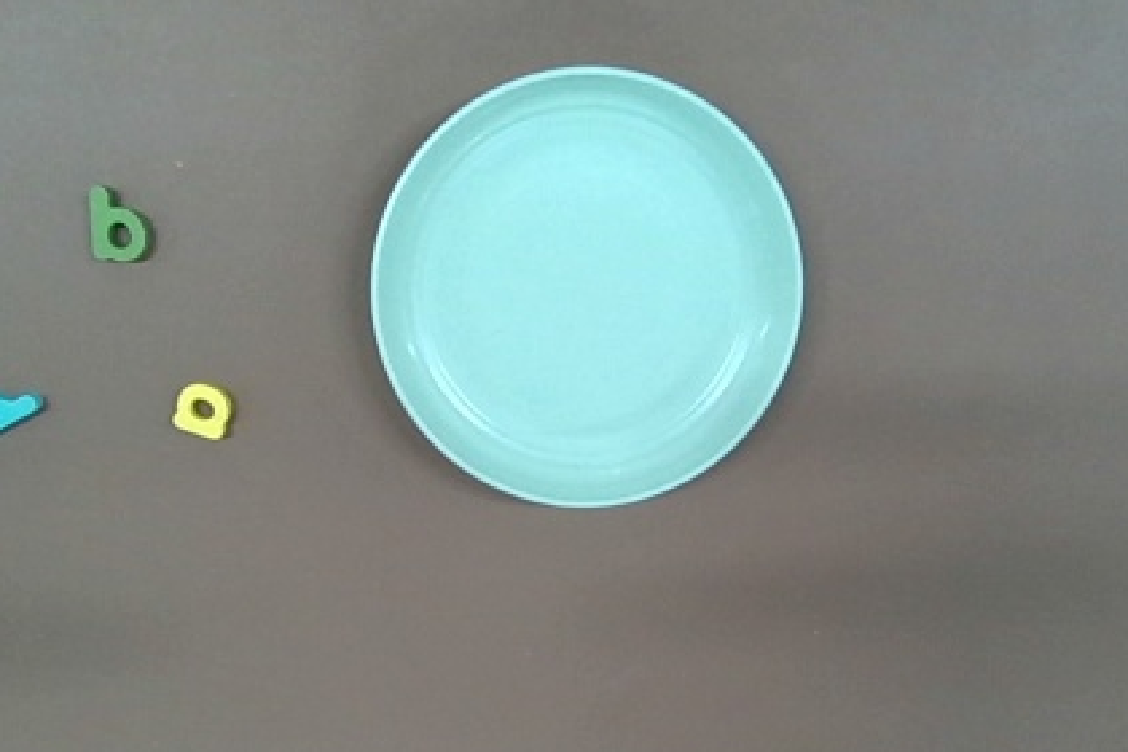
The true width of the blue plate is 0.195 metres.
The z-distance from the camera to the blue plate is 0.490 metres.
